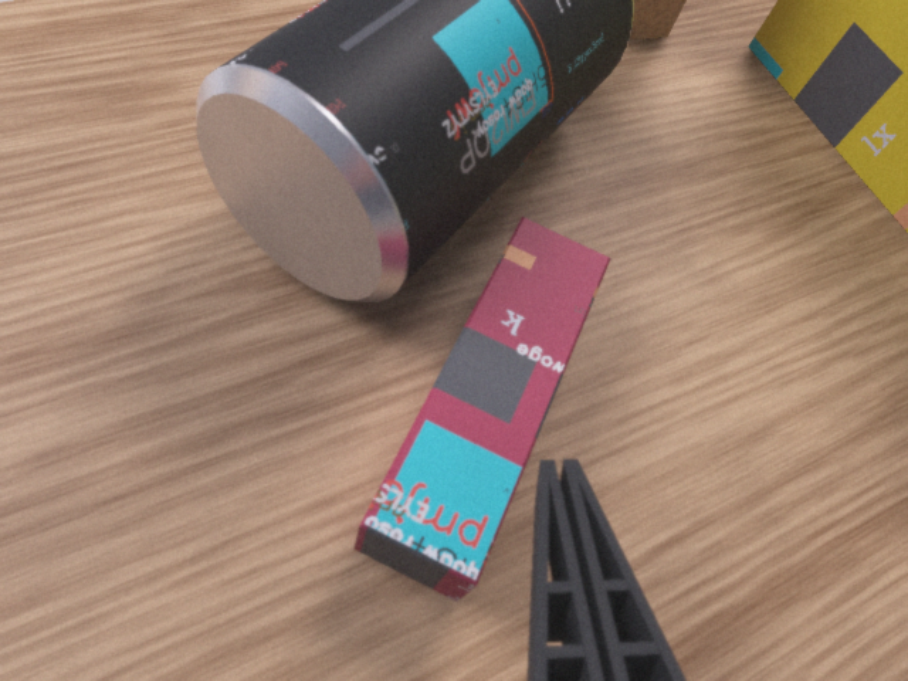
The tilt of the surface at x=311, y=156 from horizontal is 90 degrees.
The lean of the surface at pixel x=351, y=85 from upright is 80 degrees.
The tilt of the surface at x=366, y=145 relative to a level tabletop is 30 degrees.
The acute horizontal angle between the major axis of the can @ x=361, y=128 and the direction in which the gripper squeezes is 52 degrees.
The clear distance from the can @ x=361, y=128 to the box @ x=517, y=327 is 0.4in.
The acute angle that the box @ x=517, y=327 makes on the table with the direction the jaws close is 64 degrees.
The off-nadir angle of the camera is 31 degrees.
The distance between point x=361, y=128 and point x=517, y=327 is 2.4in.
